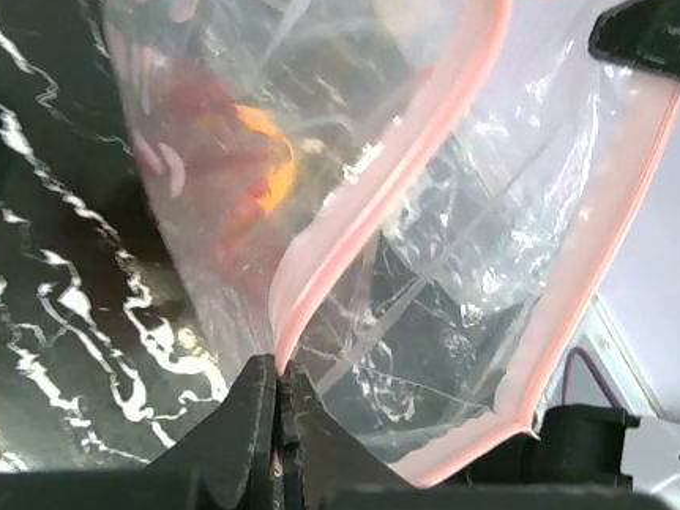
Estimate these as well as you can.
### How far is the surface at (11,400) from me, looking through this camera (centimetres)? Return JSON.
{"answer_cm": 33.3}

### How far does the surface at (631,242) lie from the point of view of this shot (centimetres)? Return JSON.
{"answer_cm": 71.5}

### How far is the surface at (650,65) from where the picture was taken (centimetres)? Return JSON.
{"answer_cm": 18.5}

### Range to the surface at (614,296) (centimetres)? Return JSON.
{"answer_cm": 76.9}

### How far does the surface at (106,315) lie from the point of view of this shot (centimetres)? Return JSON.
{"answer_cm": 38.1}

